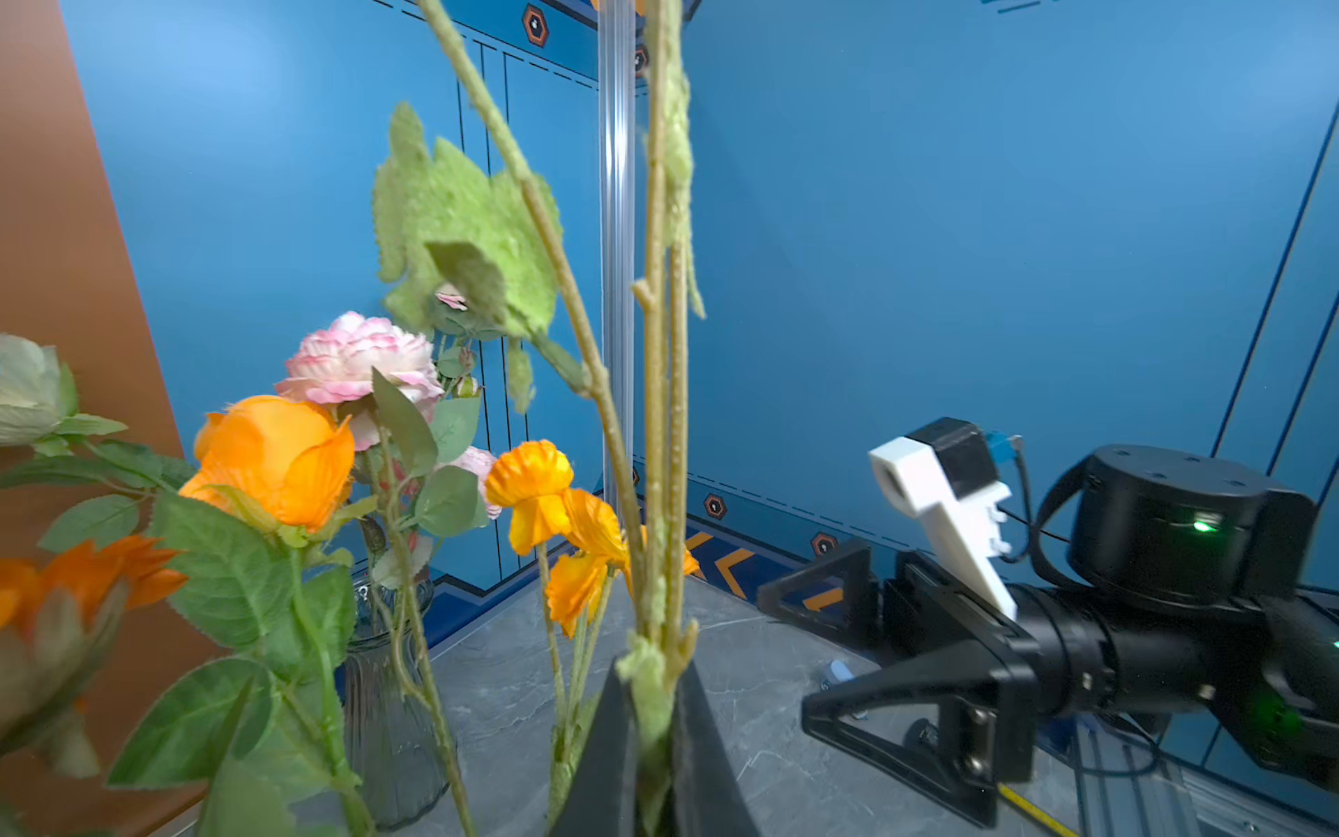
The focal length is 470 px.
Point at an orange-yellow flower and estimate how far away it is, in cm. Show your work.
Pixel: (276, 448)
Edge pixels: (261, 507), (285, 400)
Size in the image = sqrt((285 - 261)^2 + (507 - 400)^2) = 110 px
Actual size ≈ 4.4 cm
Distance = focal length * actual size / size in the image = 470 * 4.4 / 110 = 18.8 cm
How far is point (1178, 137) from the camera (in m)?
0.428
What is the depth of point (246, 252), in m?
0.452
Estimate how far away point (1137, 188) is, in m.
0.450
